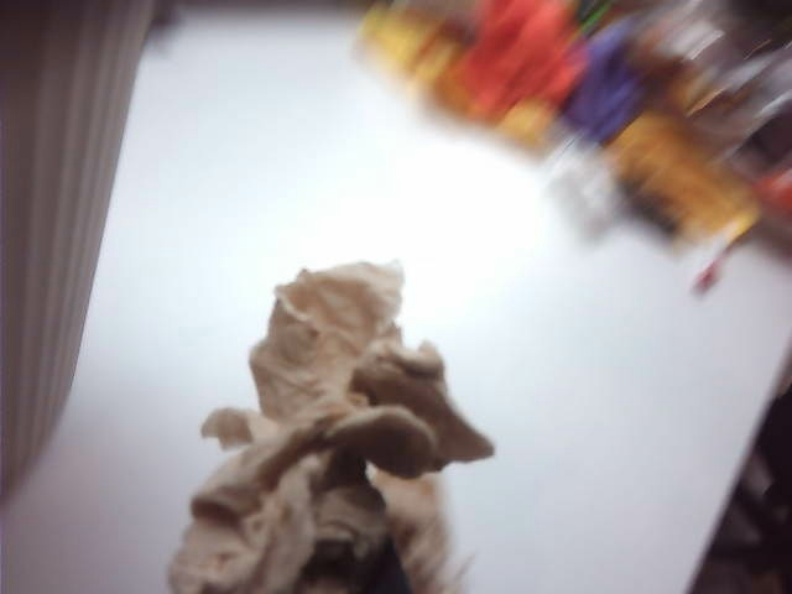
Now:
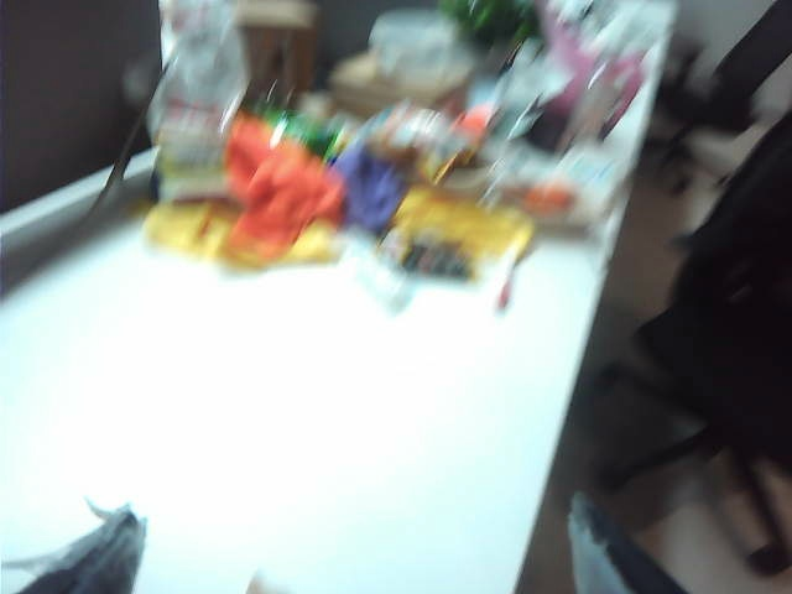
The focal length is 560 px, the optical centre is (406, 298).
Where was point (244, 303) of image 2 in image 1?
[444, 140]
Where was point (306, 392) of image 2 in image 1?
[492, 256]
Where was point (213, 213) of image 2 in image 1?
[438, 36]
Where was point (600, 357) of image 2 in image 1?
hidden
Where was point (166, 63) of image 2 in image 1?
out of view
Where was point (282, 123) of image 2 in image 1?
out of view
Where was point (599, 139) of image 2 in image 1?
out of view
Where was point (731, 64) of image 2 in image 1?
out of view
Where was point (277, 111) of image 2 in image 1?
out of view
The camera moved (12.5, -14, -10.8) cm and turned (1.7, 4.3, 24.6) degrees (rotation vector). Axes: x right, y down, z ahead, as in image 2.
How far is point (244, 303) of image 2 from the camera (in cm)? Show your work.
In image 1: (444, 140)
Lens distortion: small
Corrected for the turn = (444, 140) rotated by (-1.7, -4.3, -24.6) degrees = (338, 164)
Parallax in y = 164 - 303 = -139 px
Pixels from centre = 164 - 298 = -134 px
Depth = (focal length · move down - pixels from centre · move ahead) / parallax = (560 · (-14) - (-134) · (-10.8)) / (-139) = (-7840 - 1447.2) / (-139) = -9287.2 / (-139) = 66.8 cm
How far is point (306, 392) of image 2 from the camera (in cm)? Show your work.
In image 1: (492, 256)
Lens distortion: small
Corrected for the turn = (492, 256) rotated by (-1.7, -4.3, -24.6) degrees = (429, 250)
Parallax in y = 250 - 392 = -142 px
Pixels from centre = 250 - 298 = -48 px
Depth = (focal length · move down - pixels from centre · move ahead) / parallax = (560 · (-14) - (-48) · (-10.8)) / (-142) = (-7840 - 518.4) / (-142) = -8358.4 / (-142) = 58.9 cm
